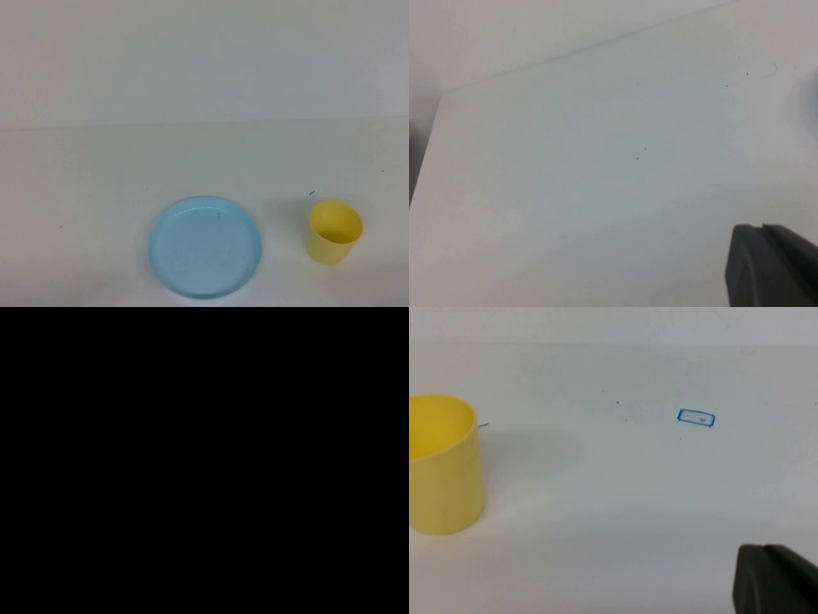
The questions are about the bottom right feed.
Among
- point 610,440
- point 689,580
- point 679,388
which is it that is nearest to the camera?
point 689,580

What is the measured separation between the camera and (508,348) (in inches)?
20.30

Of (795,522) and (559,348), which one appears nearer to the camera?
(795,522)

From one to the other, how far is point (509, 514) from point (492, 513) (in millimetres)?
14

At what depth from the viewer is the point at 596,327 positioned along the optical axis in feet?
1.72

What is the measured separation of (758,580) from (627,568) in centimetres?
19.6

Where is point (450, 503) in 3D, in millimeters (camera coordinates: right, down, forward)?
(-112, 28, 278)

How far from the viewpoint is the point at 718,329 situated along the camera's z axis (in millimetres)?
531

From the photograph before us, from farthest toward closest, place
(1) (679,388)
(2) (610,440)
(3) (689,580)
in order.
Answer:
(1) (679,388), (2) (610,440), (3) (689,580)

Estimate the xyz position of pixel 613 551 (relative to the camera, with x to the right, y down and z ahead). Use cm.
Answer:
(0.4, 6.6, 29.2)

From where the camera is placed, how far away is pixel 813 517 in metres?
0.32

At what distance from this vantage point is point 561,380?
46.5 cm

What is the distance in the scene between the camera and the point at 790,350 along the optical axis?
536 mm

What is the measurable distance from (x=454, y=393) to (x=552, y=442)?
0.14 metres

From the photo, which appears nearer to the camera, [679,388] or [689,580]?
[689,580]

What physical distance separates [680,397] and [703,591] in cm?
24.2

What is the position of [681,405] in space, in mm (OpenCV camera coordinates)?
(82, -67, 435)

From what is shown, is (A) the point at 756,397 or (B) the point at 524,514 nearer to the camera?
(B) the point at 524,514

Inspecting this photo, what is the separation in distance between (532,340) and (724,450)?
1.010 ft

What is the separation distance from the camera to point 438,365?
0.48 meters

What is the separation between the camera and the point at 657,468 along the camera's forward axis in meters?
0.36

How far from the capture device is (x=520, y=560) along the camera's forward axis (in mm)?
284

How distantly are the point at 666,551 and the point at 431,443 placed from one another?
204mm
